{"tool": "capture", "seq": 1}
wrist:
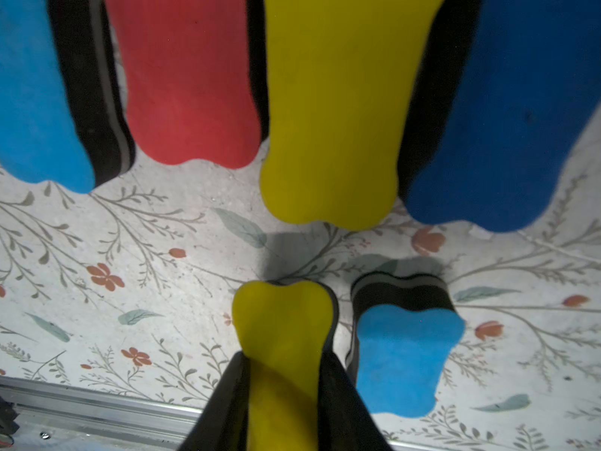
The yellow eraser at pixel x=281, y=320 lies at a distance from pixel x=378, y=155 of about 6.0 cm.
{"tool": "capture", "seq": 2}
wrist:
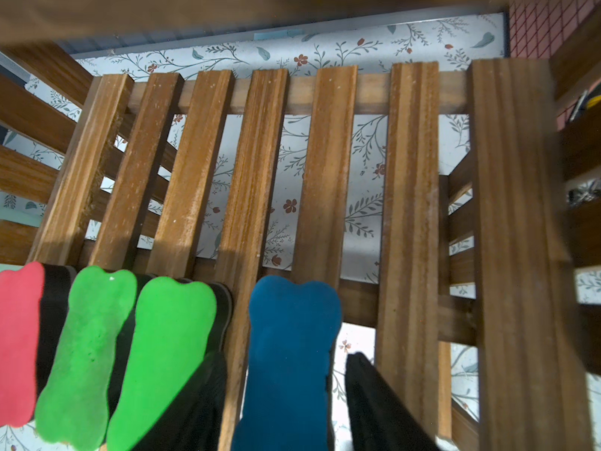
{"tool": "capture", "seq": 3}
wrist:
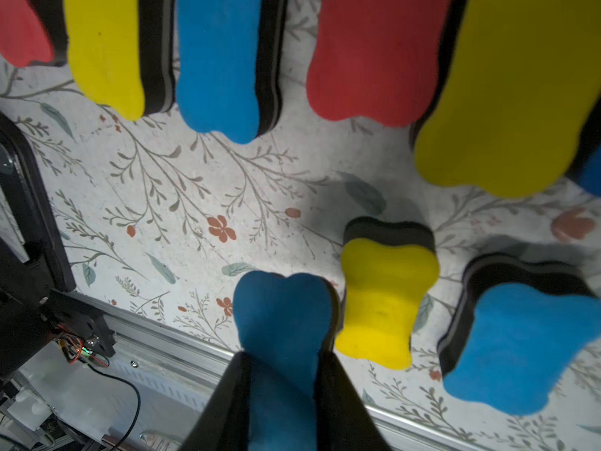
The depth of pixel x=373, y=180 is 11.0 cm.
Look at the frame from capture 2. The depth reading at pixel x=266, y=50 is 35.5 cm.
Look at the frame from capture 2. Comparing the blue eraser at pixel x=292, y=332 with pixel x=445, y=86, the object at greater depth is pixel x=445, y=86.
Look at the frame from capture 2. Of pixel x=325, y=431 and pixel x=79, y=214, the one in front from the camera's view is pixel x=325, y=431.
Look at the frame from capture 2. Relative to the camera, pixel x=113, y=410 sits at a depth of 10.3 cm.
